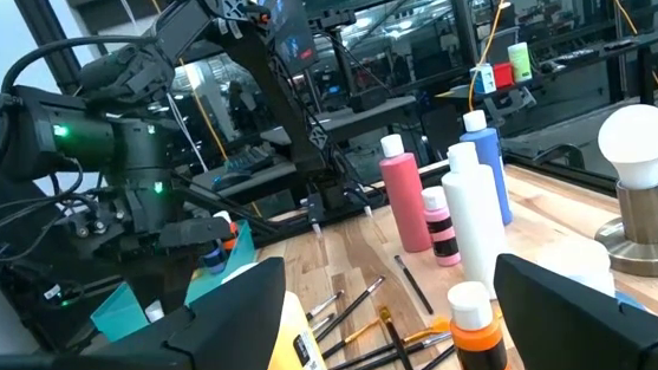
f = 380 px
distance left right from fingers to the orange-and-black striped bottle @ [475, 323]?

63 mm right

How far from the camera would you say the orange-and-black striped bottle @ [475, 323] is?

247 mm

Vertical misalignment, gripper frame, to the orange-and-black striped bottle @ [475, 323]: how much and which way?

104 mm down

For this frame, decide whether the end effector is aligned with the pink bottle @ [398, 169] to within 44 mm.

no

